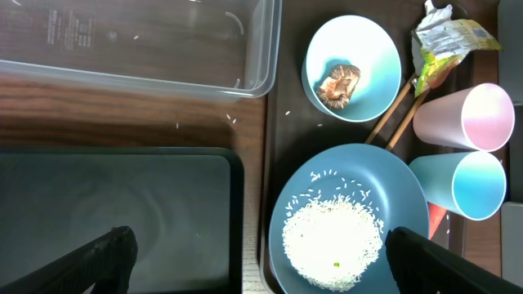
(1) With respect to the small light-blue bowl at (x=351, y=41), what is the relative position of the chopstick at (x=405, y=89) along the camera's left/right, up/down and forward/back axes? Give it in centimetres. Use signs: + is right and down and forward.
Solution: 8.6, 5.1, 3.6
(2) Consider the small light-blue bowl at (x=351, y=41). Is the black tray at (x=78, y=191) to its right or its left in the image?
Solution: left
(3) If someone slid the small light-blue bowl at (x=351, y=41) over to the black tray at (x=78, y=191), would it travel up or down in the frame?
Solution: down
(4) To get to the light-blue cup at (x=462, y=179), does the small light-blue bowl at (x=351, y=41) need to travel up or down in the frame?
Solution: down
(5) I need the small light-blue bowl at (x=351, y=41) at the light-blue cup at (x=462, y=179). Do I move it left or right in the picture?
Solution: right
